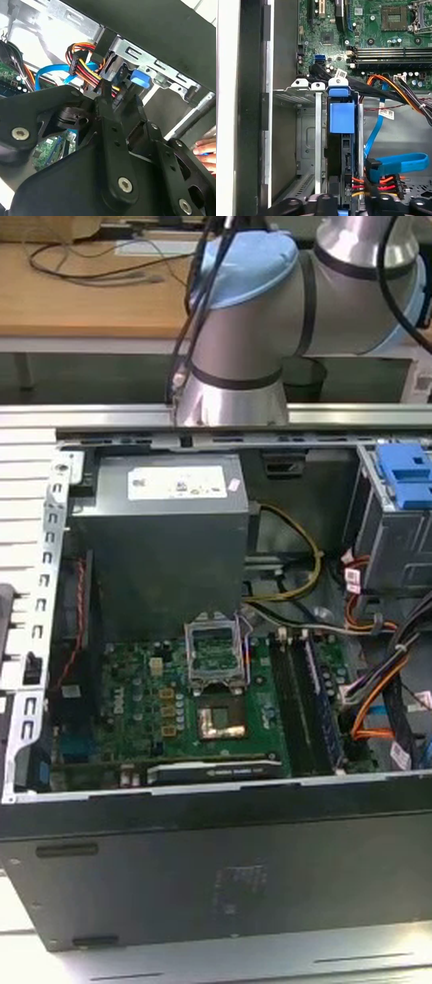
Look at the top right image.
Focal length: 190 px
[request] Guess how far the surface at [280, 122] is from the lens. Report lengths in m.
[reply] 0.252
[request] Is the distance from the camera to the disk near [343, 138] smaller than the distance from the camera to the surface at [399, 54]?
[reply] yep
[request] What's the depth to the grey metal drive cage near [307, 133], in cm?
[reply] 33.1
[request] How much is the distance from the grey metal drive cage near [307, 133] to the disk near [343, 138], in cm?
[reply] 16.7
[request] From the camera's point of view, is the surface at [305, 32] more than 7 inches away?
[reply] yep
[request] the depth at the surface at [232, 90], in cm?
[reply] 36.1
